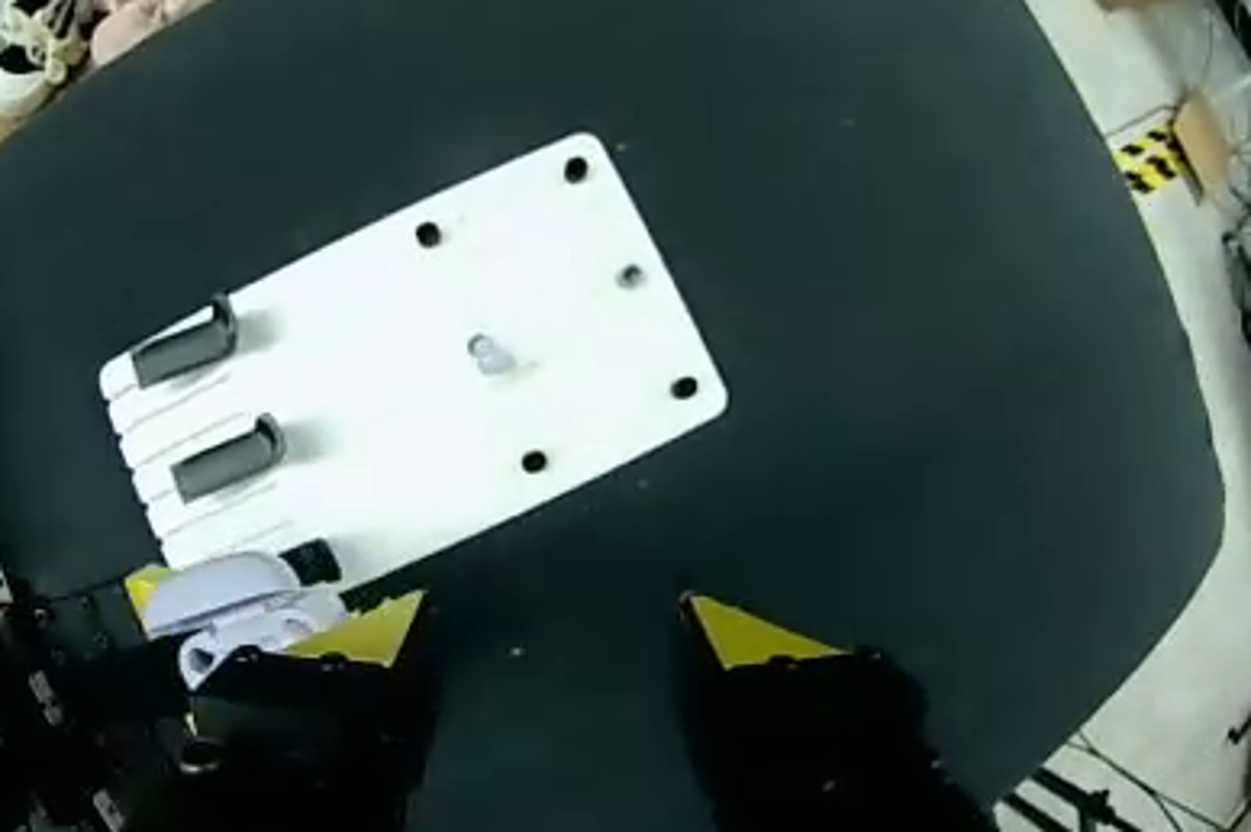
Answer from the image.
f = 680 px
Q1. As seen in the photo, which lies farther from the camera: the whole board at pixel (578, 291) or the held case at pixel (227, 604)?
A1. The whole board.

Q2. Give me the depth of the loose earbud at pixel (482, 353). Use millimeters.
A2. Approximately 295 mm.

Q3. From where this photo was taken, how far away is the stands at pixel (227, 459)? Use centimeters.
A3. Approximately 28.8 cm.

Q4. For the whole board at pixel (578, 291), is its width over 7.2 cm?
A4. Yes.

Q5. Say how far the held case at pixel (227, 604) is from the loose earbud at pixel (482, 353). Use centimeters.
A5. Approximately 16.4 cm.

